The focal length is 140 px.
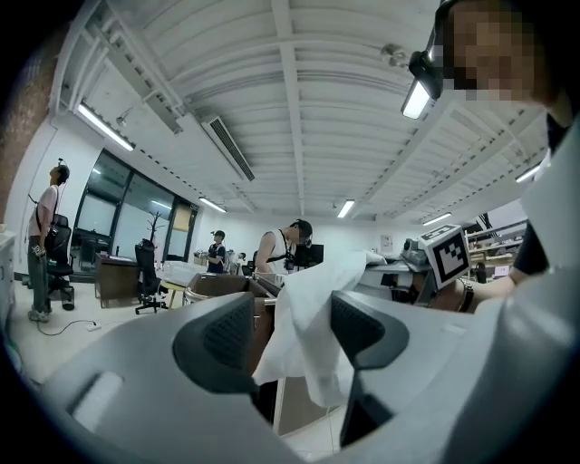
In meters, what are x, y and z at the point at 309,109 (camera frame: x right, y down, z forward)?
(0.301, -1.737, 1.633)

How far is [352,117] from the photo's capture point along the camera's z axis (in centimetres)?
165.5

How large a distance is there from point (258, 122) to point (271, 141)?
0.428 meters

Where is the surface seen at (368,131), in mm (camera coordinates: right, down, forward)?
(1340, -1600, 1831)

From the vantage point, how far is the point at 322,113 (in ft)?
5.528

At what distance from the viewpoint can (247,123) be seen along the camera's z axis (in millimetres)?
1902

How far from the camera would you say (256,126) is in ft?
6.439

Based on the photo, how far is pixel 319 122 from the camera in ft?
6.034

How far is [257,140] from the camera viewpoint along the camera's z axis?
88.25 inches

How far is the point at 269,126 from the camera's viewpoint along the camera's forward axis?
196.8 centimetres

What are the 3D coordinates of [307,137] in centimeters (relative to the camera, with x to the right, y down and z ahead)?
(32.5, -156.7, 212.9)

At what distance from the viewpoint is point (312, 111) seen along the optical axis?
1.671m

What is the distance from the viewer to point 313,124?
6.173ft
